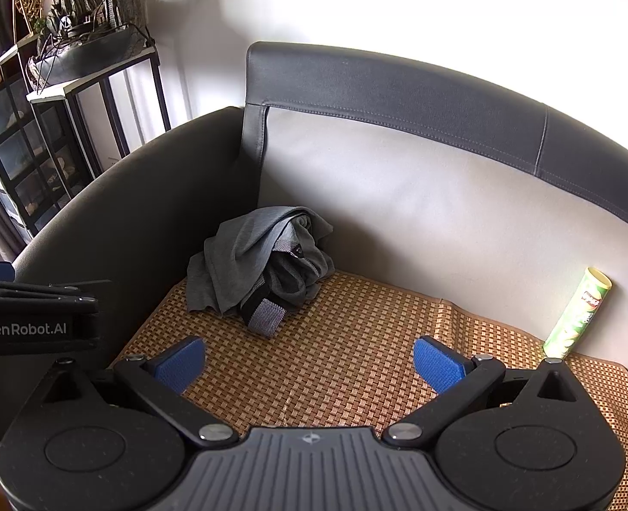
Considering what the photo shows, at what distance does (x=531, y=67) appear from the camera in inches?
15.72

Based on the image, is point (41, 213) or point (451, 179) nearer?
point (451, 179)

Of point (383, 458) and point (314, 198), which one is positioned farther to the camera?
point (314, 198)

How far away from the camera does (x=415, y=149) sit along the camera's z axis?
1.737 feet

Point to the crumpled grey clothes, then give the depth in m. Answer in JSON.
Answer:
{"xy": [255, 261], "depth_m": 0.564}

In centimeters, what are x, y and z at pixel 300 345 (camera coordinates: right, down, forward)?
(-2.2, 15.2, 53.0)

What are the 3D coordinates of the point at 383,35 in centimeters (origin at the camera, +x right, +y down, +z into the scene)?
(13.5, -41.3, 49.0)

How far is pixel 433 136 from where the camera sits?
19.82 inches

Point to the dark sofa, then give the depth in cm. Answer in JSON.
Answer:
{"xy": [138, 223], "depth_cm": 51.7}

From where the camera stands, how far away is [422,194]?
566 millimetres

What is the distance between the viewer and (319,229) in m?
0.627

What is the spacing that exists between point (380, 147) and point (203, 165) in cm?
35.6

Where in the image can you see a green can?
(579, 313)

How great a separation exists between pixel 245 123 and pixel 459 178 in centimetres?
44.8

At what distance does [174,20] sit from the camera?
617 mm

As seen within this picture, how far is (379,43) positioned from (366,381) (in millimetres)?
608

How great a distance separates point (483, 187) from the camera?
0.508 meters

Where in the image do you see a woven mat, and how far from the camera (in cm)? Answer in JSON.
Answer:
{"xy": [346, 348], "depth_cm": 53.2}

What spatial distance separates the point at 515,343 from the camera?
0.562m

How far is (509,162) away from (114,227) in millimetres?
691
